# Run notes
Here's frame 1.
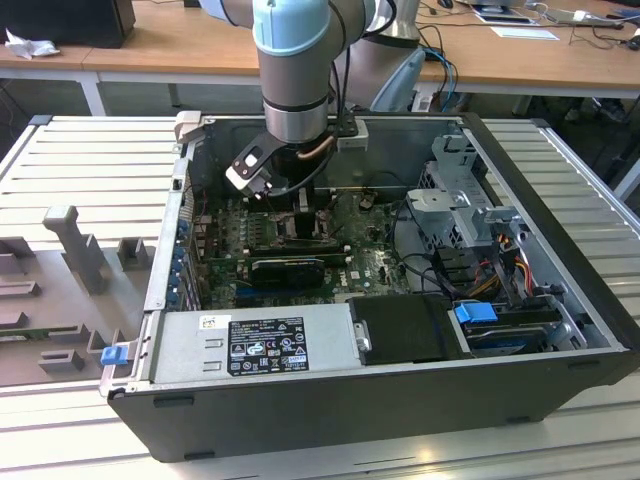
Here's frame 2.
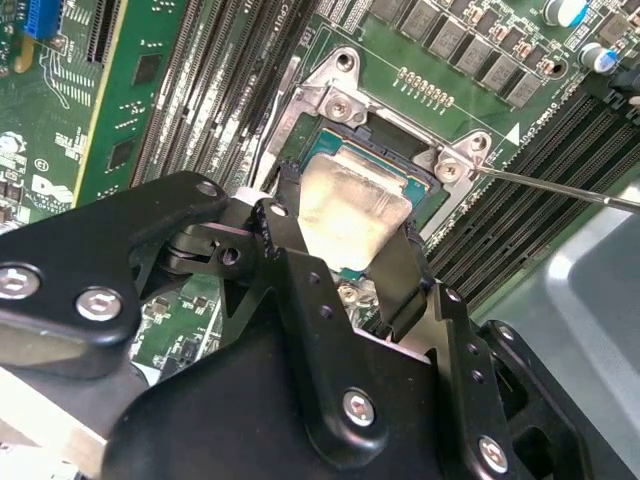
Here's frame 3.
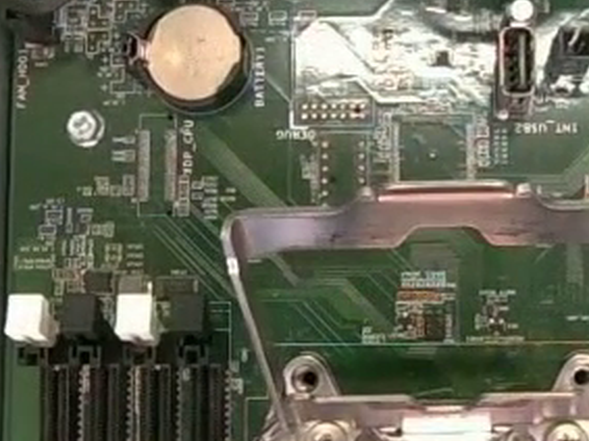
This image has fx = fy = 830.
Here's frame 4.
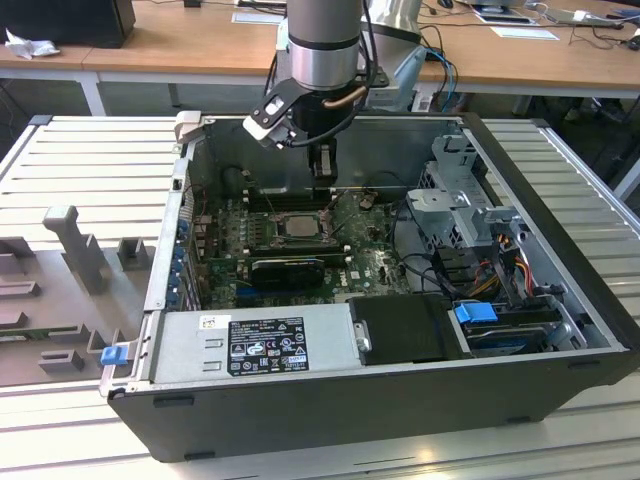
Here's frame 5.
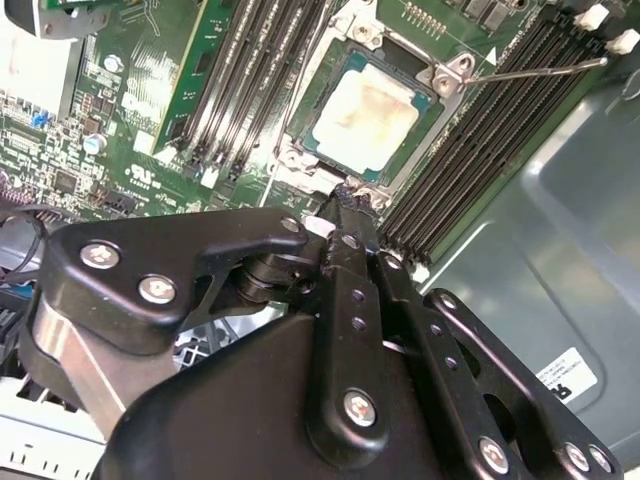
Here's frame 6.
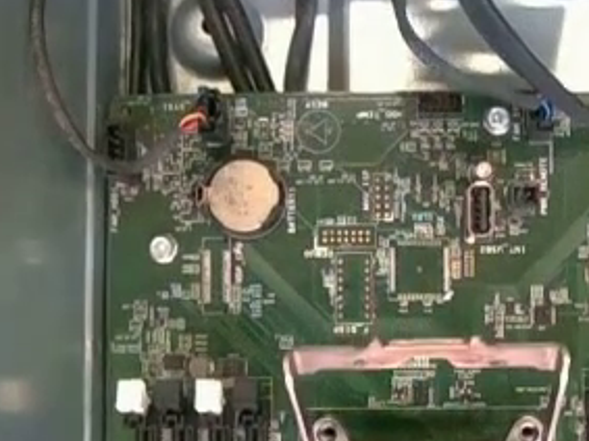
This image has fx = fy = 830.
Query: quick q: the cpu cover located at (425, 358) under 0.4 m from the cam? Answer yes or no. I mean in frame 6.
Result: yes
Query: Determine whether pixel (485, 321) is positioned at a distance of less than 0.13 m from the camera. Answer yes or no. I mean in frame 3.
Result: no
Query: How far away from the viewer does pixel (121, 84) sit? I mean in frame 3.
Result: 0.181 m
